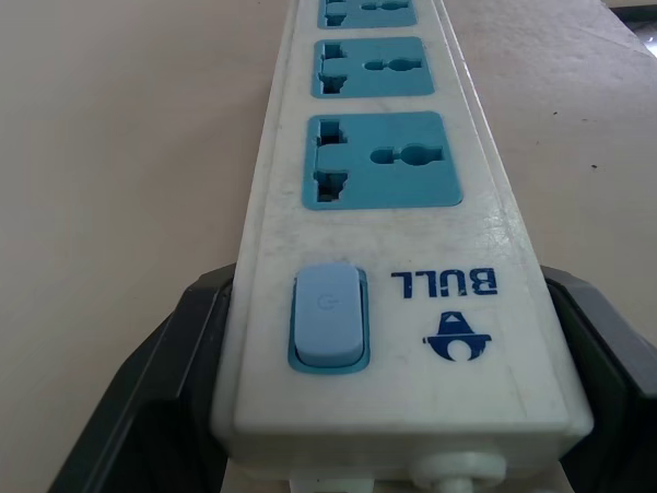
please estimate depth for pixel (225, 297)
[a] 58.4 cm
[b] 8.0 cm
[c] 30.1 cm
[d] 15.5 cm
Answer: b
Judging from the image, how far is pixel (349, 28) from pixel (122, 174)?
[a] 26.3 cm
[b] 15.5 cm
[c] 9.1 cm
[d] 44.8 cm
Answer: c
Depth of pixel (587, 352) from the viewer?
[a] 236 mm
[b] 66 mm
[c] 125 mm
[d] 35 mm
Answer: b
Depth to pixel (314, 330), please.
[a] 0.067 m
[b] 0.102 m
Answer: a
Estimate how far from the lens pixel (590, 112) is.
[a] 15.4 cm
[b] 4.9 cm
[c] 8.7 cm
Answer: a
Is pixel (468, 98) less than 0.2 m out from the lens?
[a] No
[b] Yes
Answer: b
